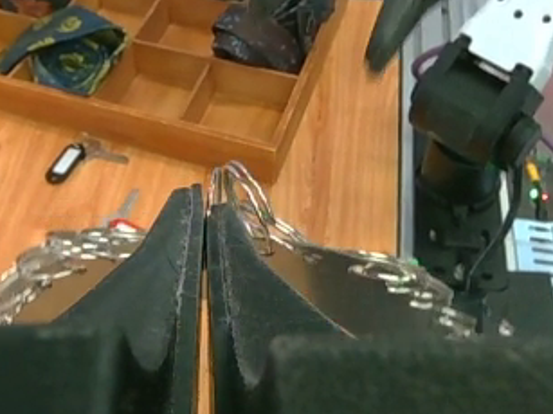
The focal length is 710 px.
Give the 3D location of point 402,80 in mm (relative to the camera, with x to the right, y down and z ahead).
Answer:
(124, -126, 702)

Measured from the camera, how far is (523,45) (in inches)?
19.05

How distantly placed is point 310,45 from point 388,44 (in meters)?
0.511

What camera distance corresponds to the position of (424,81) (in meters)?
0.513

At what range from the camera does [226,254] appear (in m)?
0.107

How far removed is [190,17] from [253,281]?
656mm

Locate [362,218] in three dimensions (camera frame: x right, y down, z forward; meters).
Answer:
(0.071, 0.009, 0.605)

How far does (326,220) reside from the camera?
60.2cm

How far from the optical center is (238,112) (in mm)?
666

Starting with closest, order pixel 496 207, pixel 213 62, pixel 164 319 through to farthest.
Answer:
1. pixel 164 319
2. pixel 496 207
3. pixel 213 62

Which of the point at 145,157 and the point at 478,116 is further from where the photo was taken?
the point at 145,157

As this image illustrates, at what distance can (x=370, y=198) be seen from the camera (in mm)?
617

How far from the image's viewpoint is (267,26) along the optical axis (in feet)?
2.045

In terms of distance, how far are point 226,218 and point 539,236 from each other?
0.523 m

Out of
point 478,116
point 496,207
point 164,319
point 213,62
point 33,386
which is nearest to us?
point 33,386

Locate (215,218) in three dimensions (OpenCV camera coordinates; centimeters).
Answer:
(-1.1, 0.2, 12.6)

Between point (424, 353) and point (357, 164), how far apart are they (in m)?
0.607

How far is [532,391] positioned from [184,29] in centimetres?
72.5

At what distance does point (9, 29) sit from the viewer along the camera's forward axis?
2.244 ft

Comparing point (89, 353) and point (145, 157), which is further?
point (145, 157)

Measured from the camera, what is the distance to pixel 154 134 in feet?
2.011

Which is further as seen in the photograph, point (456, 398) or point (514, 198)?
point (514, 198)
